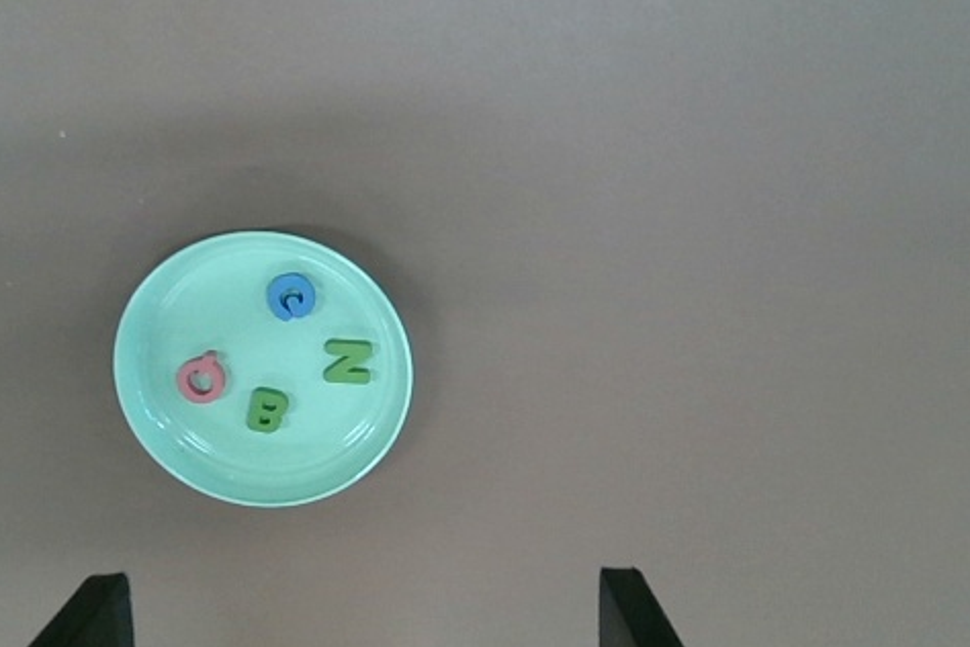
| camera depth of the mint green plate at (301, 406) (mm) | 559 |
| sideways alignment to the mint green plate (mm) | left 67 |
